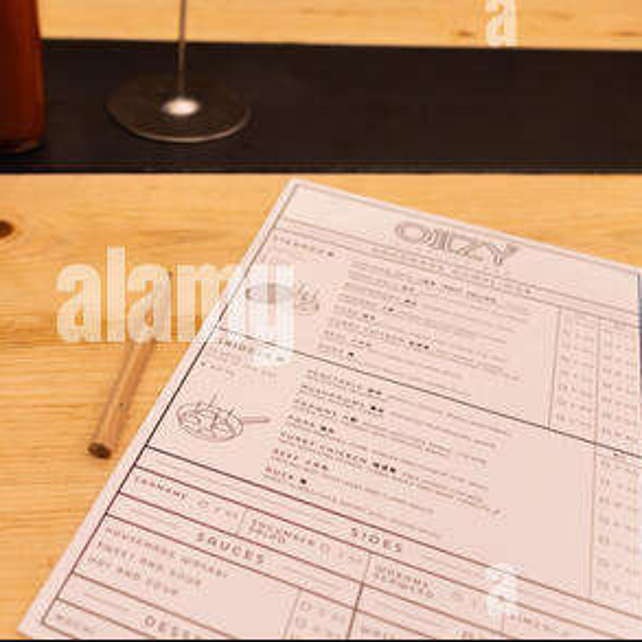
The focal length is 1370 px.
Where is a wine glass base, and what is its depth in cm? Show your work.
Position in the image: (178, 110)
Edges: (108, 104), (248, 117)
Span in the image = sqrt((248 - 108)**2 + (117 - 104)**2) = 141 px
Real span ~ 7.0 cm
Depth = focal length * real span / span in the image = 1370 * 7.0 / 141 = 68.0 cm
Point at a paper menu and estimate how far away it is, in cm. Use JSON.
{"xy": [391, 448], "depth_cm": 50.6}
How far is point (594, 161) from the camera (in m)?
0.657
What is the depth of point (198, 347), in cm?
54.4
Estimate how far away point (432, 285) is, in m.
0.573
